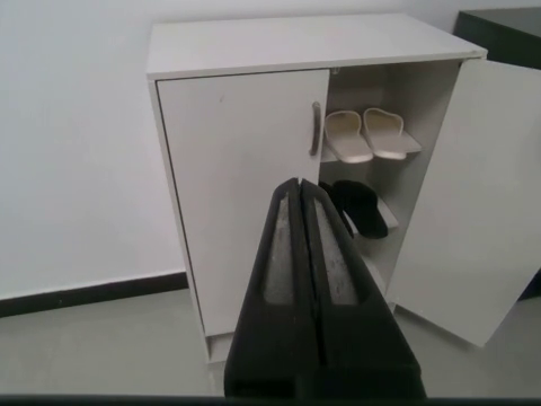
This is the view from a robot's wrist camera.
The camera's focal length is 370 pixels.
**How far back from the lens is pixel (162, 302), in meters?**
1.011

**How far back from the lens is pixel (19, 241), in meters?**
0.844

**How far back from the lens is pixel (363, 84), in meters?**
0.793

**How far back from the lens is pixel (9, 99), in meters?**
0.658

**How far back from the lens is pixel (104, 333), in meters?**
0.943

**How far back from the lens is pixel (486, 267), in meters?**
0.675

